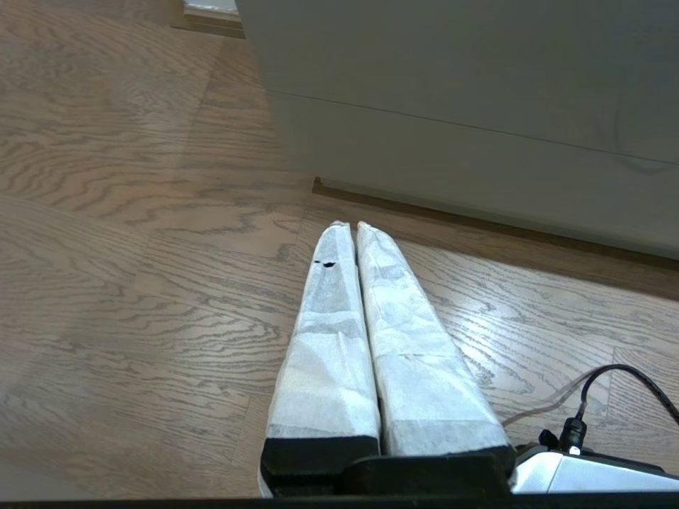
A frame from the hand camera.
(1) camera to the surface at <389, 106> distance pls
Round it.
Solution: 62 centimetres
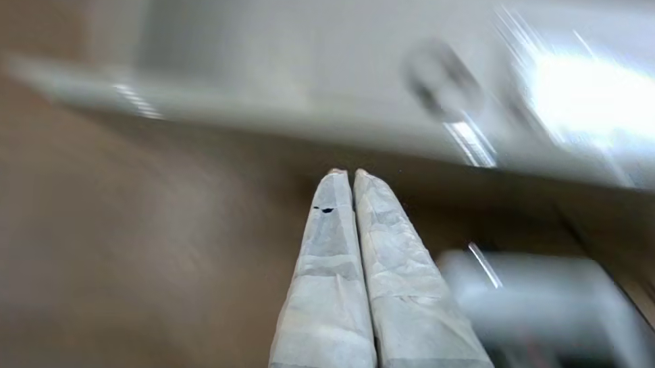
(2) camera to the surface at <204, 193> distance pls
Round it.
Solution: 94 centimetres
